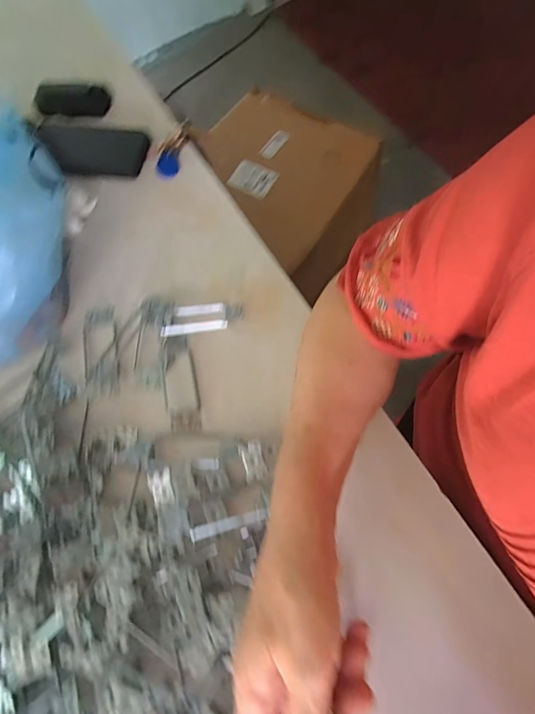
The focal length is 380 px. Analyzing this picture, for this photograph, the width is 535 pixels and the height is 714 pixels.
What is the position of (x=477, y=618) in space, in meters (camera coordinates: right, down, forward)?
(0.181, 0.225, 0.329)

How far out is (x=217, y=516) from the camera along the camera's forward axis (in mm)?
345

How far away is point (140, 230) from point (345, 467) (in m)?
0.381

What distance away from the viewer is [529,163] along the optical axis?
0.184m

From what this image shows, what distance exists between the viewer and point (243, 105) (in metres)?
1.002

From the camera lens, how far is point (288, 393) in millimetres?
389

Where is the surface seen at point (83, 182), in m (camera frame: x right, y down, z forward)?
(-0.235, -0.223, 0.488)

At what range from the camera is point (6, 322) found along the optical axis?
393 millimetres

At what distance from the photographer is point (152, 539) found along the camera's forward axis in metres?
0.333

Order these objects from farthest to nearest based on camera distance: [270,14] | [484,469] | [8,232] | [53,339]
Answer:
[270,14]
[53,339]
[8,232]
[484,469]

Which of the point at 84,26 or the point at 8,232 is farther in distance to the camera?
the point at 84,26

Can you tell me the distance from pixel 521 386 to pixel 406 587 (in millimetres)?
233

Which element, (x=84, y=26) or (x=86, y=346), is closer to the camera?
(x=86, y=346)

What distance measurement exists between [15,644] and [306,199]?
1003 mm

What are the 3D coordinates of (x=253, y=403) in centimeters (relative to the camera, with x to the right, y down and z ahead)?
(-1.4, 4.8, 39.0)

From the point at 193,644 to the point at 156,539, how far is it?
84mm

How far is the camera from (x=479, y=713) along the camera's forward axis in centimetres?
30.3

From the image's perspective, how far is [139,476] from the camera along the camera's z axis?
37.5 cm

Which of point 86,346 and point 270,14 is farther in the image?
point 270,14

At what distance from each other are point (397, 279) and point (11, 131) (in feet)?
1.316

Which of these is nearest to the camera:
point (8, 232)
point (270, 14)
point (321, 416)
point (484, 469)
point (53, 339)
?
point (484, 469)

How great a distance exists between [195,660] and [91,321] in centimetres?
34.6

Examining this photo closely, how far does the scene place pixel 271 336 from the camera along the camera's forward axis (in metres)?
0.420
